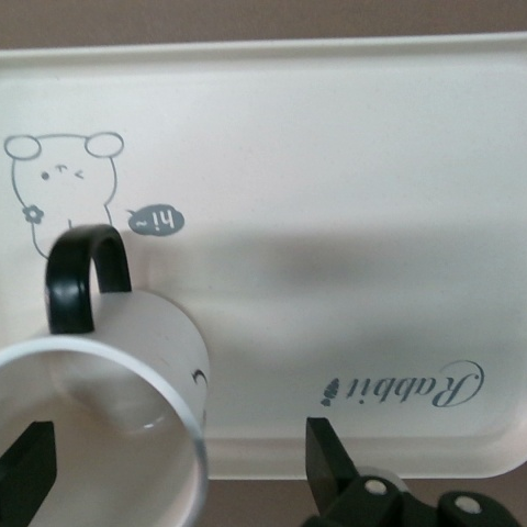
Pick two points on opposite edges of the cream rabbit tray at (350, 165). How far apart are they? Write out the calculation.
Actual size: about 22.6 cm
Edges: (241, 43), (256, 478)
Apparent size = sqrt((256 - 241)^2 + (478 - 43)^2) = 435 px
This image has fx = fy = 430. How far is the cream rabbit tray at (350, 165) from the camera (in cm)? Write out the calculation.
Depth = focal length * actual size / apparent size = 430 * 22.6 / 435 = 22.3 cm
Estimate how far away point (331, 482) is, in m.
0.12
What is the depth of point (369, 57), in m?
0.20
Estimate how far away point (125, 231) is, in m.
0.22
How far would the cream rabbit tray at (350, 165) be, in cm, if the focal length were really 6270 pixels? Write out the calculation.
Depth = focal length * actual size / apparent size = 6270 * 22.6 / 435 = 325.8 cm
